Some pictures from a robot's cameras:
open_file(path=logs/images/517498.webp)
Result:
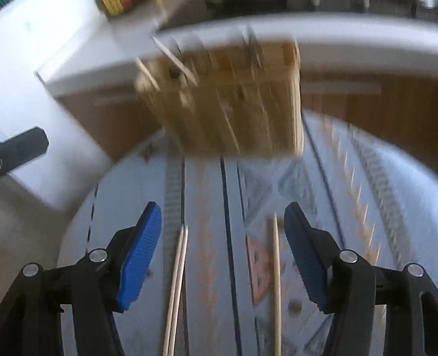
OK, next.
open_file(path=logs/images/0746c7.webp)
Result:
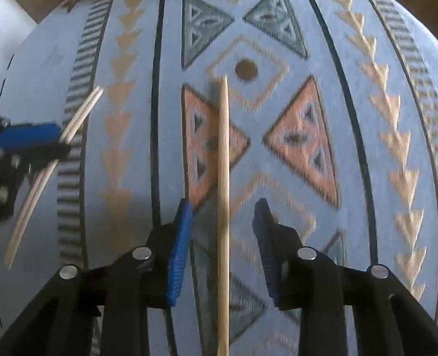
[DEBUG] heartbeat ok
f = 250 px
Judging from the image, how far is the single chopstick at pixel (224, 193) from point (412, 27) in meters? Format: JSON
{"result_m": 0.220}
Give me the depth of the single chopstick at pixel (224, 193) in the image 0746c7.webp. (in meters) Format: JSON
{"result_m": 0.143}
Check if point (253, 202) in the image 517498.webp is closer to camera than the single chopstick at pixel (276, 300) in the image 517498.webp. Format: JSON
{"result": false}
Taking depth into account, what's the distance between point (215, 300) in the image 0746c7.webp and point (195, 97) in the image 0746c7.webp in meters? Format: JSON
{"result_m": 0.130}
